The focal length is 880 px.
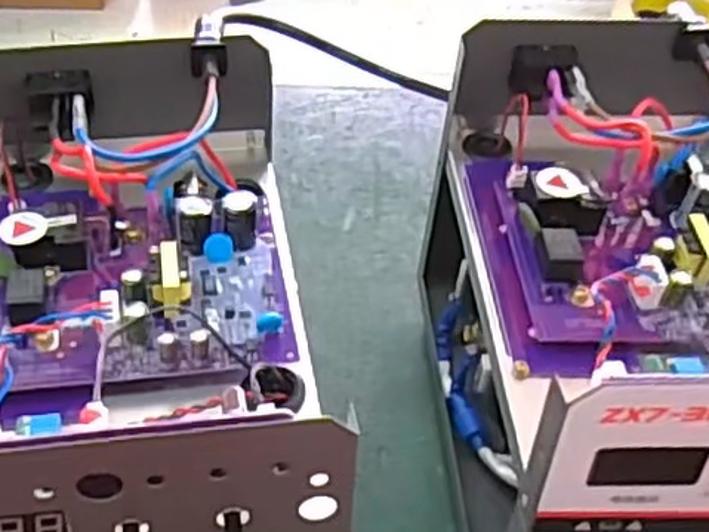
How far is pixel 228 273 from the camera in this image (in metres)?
0.390

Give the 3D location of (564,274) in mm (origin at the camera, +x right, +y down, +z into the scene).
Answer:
(92, 3, 405)

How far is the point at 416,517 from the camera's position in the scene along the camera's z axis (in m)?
0.478

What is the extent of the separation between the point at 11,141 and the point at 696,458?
0.338 meters

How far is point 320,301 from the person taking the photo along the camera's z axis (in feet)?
1.877

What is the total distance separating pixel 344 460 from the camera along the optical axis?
29.6cm

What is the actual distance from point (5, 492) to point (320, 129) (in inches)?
18.28

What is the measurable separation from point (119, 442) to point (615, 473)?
17.4 centimetres

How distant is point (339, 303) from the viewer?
1.883ft

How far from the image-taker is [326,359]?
1.776 feet

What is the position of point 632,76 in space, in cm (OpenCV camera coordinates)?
(14.4, -10.0, 47.5)

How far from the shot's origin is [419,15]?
834 millimetres

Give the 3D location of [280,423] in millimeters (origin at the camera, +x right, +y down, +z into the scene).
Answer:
(-25, 51, 289)

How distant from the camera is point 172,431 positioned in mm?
284

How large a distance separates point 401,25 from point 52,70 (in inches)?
18.30

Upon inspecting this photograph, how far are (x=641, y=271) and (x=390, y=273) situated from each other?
231mm

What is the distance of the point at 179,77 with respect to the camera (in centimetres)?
42.9

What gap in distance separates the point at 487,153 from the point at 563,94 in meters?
0.057
